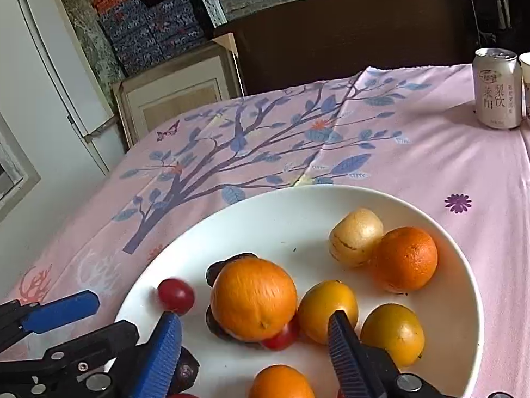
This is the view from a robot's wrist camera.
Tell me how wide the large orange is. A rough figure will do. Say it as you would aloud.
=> forty-nine millimetres
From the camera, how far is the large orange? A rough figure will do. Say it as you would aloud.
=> one hundred seventy millimetres
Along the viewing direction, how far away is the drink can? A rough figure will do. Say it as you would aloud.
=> two hundred eighty-one millimetres
